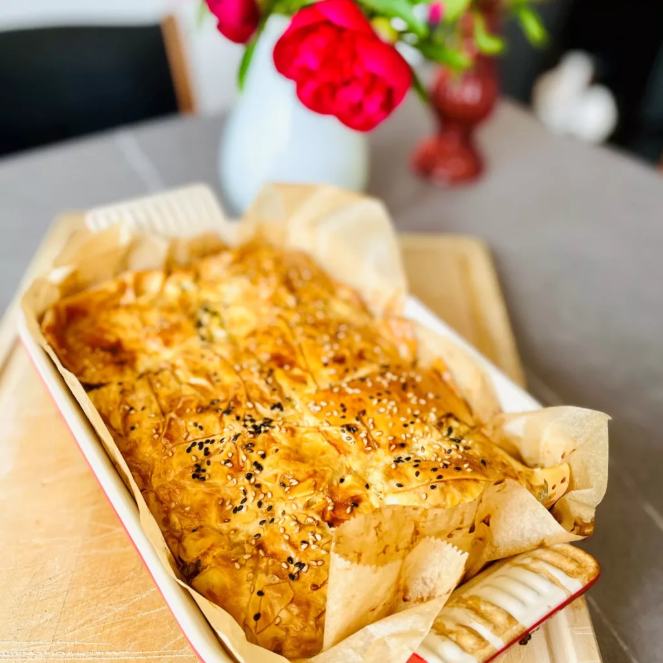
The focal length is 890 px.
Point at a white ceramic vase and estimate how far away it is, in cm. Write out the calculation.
Pixel: (283, 136)
Edge pixels: (245, 80), (354, 190)
Size in the image = sqrt((354 - 245)**2 + (190 - 80)**2) = 155 px
Actual size ~ 14.1 cm
Depth = focal length * actual size / size in the image = 890 * 14.1 / 155 = 81.0 cm
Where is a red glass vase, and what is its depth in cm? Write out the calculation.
Pixel: (458, 124)
Edge pixels: (438, 185), (480, 56)
Size in the image = sqrt((480 - 438)**2 + (185 - 56)**2) = 136 px
Actual size ~ 14.5 cm
Depth = focal length * actual size / size in the image = 890 * 14.5 / 136 = 94.9 cm
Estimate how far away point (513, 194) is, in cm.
99.7
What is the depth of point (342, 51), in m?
0.62
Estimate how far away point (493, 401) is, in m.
0.66
